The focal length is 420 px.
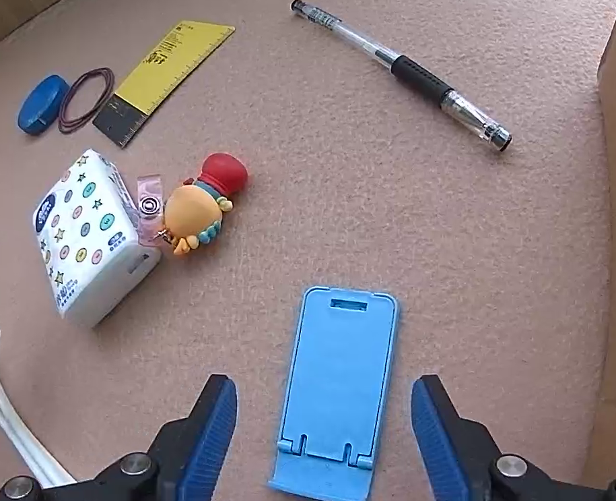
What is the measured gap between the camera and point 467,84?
17.1 cm

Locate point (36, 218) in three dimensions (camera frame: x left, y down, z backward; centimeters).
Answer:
(14.5, -1.9, -18.8)

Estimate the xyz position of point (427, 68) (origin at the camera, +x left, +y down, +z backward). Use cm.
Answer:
(-5.6, -8.8, -18.0)

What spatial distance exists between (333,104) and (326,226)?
0.203ft

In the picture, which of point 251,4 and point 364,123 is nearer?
point 364,123

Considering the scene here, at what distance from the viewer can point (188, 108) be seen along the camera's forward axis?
0.213 m

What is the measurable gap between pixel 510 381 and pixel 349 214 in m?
0.089

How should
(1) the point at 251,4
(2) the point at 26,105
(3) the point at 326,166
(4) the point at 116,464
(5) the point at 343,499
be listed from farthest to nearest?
(2) the point at 26,105
(1) the point at 251,4
(3) the point at 326,166
(5) the point at 343,499
(4) the point at 116,464

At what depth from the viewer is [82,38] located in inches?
11.42

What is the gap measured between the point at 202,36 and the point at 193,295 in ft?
0.541

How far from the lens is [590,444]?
0.112 m

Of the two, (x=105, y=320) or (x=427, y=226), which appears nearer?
(x=427, y=226)

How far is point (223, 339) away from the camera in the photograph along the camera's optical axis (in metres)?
0.164

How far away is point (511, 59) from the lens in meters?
0.169

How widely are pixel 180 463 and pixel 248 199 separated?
4.97 inches

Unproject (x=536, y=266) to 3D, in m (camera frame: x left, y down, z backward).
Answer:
(-0.086, 0.005, -0.139)

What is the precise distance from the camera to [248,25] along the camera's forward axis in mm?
224

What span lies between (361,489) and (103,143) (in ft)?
0.752

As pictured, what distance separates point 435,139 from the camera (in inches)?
6.55

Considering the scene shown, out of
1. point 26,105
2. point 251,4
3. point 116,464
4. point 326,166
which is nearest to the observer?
point 116,464

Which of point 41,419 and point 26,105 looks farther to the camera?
point 26,105

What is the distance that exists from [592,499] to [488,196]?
11.9 centimetres

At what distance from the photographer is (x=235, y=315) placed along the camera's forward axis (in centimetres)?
16.6
